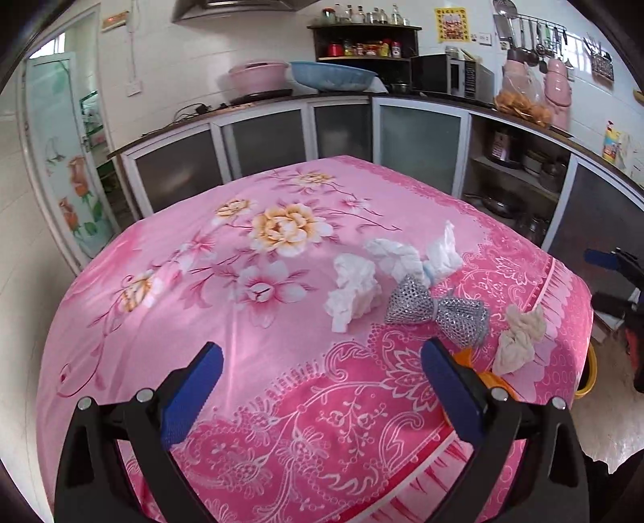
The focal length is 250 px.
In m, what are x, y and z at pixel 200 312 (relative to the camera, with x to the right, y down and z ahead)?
(-0.140, 0.045, 0.259)

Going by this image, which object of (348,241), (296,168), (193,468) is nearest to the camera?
(193,468)

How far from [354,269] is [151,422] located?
199 mm

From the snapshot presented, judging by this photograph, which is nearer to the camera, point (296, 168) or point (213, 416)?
point (213, 416)

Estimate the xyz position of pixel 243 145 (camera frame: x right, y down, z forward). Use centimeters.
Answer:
(-36.2, -59.8, 100.1)

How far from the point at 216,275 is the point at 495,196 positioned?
1.565 m

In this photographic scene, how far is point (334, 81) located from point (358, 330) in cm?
137.9

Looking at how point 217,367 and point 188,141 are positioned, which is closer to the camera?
point 217,367

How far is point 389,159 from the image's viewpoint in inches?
53.42

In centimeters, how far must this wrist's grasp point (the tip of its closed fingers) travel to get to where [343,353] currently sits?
9.3

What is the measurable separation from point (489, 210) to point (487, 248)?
1196 mm

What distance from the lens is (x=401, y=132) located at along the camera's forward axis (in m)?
1.181

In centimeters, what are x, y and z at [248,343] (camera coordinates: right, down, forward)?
(-7.0, 6.8, 22.7)

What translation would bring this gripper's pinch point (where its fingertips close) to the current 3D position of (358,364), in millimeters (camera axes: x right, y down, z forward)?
(33, 45, 74)

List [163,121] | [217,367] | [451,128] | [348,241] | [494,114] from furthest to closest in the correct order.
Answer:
[163,121] → [451,128] → [494,114] → [348,241] → [217,367]

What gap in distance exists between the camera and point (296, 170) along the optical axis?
59.6cm

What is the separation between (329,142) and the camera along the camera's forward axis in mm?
1276

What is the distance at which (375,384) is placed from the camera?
7.39 inches

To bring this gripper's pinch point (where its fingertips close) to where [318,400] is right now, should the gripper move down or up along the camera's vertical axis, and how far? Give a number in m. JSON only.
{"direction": "down", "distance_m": 0.068}

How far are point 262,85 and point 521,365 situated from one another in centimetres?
153.6

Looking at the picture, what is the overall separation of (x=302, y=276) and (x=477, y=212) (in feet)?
1.194

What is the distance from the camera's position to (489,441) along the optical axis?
4.4 cm

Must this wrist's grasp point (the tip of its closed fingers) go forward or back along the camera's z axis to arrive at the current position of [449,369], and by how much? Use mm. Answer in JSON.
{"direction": "back", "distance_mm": 48}

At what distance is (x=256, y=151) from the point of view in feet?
3.470

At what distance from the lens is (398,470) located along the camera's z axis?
0.423ft

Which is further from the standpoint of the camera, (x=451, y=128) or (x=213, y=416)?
(x=451, y=128)

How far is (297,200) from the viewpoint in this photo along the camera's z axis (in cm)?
45.6
